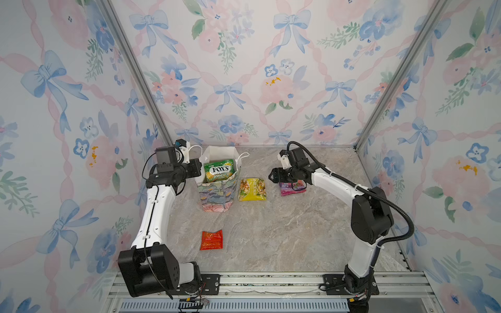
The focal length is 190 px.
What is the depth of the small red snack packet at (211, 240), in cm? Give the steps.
Physical size ~ 9.5 cm
Edge pixels: (200, 240), (222, 239)
Size in pixels = sqrt((222 - 200)**2 + (240 - 239)**2) = 22 px
Depth = focal length * physical size / size in pixels = 190 * 9.5 / 22 = 82.0 cm
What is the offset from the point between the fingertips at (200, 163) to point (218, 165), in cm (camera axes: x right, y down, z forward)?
6.5, 0.7, 5.0
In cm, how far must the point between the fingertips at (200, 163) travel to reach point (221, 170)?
9.9
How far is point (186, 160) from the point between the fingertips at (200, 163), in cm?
10.7
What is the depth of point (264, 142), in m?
1.256
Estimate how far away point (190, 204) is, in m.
0.977
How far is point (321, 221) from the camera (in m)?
0.922
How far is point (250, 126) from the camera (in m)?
1.159
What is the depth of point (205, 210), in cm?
95.0
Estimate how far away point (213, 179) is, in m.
0.847
